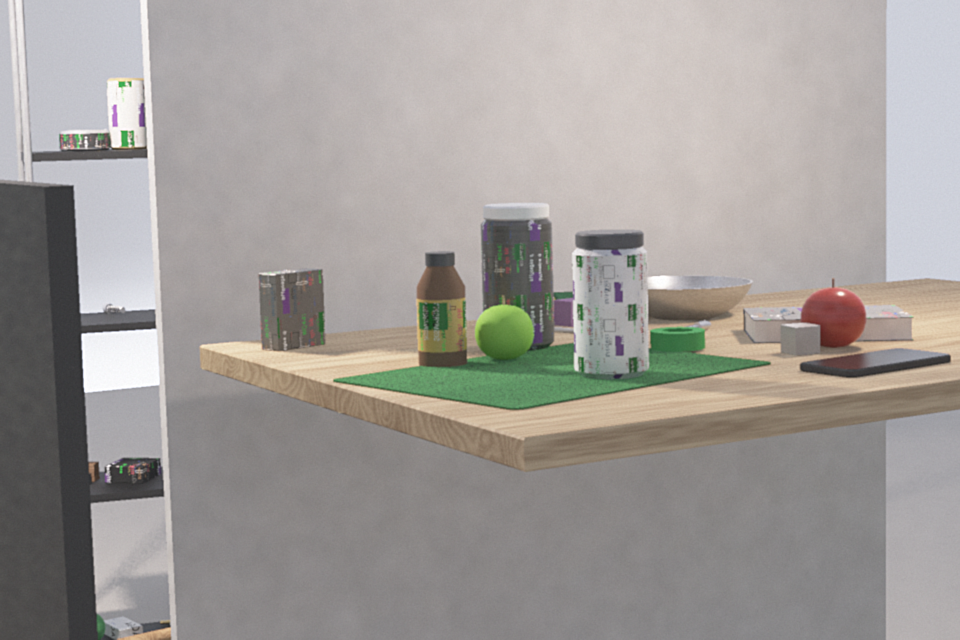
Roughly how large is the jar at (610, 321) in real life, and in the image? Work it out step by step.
True span ≈ 13.9 cm
Opposite edges: (609, 229), (612, 378)
Span in pixels = sqrt((612 - 609)^2 + (378 - 229)^2) = 149 px
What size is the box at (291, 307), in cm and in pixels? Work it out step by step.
True span ≈ 8.7 cm
Opposite edges: (290, 270), (293, 348)
Span in pixels = sqrt((293 - 290)^2 + (348 - 270)^2) = 78 px
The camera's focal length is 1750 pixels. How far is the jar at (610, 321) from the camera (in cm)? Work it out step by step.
Distance from the camera = focal length * true span / span in pixels = 1750 * 13.9 / 149 = 163.3 cm
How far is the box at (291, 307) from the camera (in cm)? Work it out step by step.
Distance from the camera = focal length * true span / span in pixels = 1750 * 8.7 / 78 = 195.2 cm
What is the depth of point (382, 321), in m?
2.20
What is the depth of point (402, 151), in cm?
219.6
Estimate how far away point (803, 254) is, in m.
2.53
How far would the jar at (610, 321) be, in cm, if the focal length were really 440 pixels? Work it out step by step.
Distance from the camera = focal length * true span / span in pixels = 440 * 13.9 / 149 = 41.0 cm
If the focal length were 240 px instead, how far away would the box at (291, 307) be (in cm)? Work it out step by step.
Distance from the camera = focal length * true span / span in pixels = 240 * 8.7 / 78 = 26.8 cm
